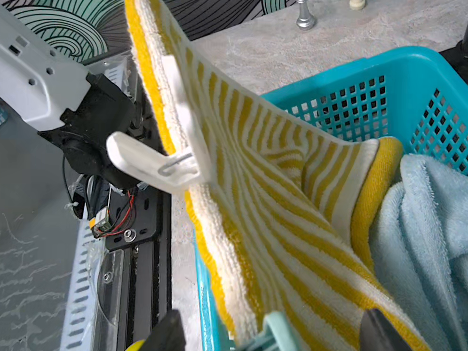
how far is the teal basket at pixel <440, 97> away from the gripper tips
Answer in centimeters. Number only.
28
